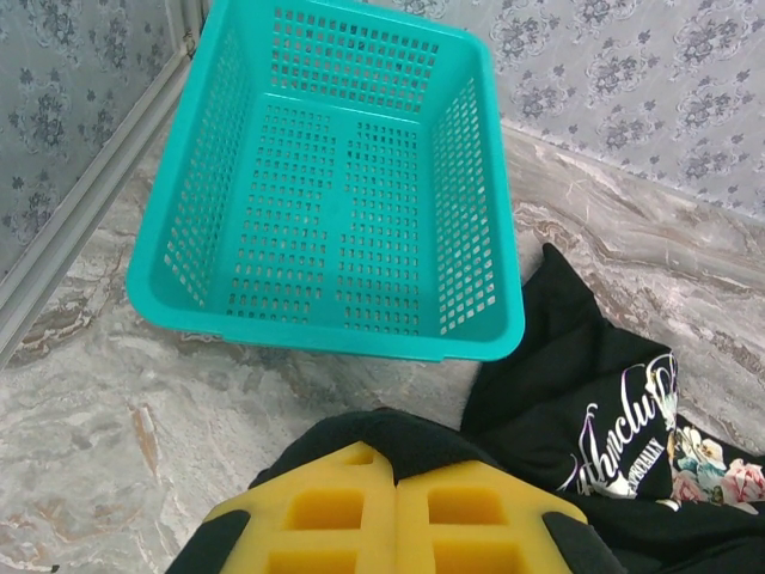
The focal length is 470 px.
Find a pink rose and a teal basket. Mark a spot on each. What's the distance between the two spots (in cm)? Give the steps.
Pink rose: pixel (742, 484), depth ≈ 42.8 cm
Teal basket: pixel (328, 212), depth ≈ 46.0 cm
Gap in the image plane ≈ 46.3 cm
Depth gap = 46.0 − 42.8 = 3.2 cm
Distance = √(gap in the image plane² + depth gap²) = √(46.3² + 3.2²) = 46.4 cm
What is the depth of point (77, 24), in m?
0.398
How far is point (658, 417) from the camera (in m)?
0.379
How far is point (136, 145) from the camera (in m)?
0.476
